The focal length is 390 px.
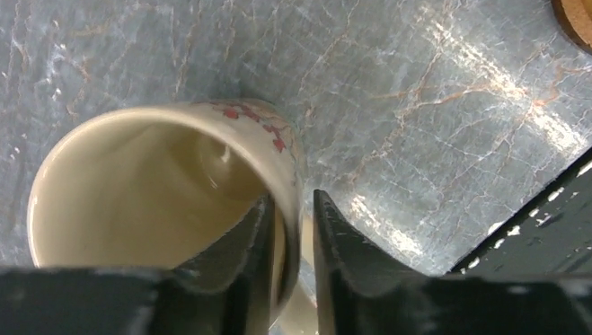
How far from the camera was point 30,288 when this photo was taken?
0.034 m

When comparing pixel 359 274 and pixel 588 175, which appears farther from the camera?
pixel 588 175

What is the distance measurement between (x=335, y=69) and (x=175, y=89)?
10.7 cm

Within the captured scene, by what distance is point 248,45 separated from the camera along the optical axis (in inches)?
9.56

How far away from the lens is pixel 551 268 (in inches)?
9.94

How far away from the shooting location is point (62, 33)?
0.259m

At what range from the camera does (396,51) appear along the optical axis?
0.757ft

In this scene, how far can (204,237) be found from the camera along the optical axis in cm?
21.1

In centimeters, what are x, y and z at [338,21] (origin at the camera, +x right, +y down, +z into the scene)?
(2.5, -8.8, 23.1)

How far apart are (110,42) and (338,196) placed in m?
0.183

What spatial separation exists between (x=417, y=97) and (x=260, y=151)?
0.438 ft

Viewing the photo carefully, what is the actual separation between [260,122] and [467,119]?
0.133 m

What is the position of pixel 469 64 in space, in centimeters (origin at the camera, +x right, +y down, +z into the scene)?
(10.3, -6.1, 22.6)

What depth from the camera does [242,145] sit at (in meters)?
0.131

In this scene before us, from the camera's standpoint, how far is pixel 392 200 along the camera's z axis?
10.12 inches

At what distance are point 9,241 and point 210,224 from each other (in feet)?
0.675

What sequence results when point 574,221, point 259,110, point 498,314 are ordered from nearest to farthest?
1. point 498,314
2. point 259,110
3. point 574,221

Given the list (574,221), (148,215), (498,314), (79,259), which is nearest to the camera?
(498,314)

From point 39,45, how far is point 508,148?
1.042ft

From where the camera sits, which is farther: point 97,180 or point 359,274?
point 97,180

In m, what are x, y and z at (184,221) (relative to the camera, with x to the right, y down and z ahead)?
(-0.060, 0.029, 0.212)

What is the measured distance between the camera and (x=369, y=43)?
23.2 centimetres

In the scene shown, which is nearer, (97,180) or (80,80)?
(97,180)
